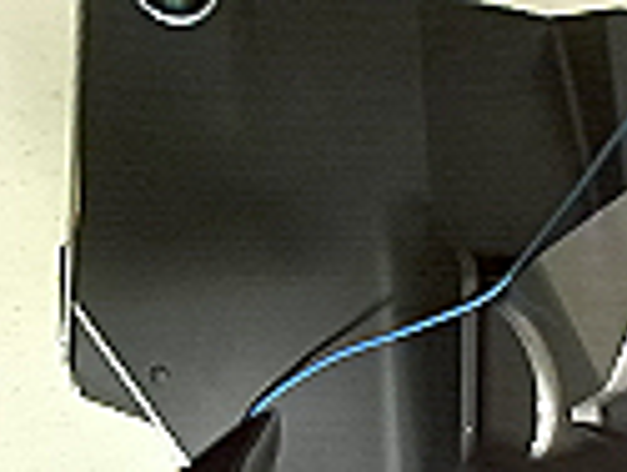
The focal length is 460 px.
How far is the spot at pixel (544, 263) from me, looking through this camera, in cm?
Around 23.8 centimetres.
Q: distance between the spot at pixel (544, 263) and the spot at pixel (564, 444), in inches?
Around 3.6 inches.
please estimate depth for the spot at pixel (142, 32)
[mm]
Around 279 millimetres.
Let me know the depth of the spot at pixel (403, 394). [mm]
Around 277 millimetres.
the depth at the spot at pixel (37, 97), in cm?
Around 53.4 centimetres.
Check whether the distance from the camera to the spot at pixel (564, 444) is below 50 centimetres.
Yep.
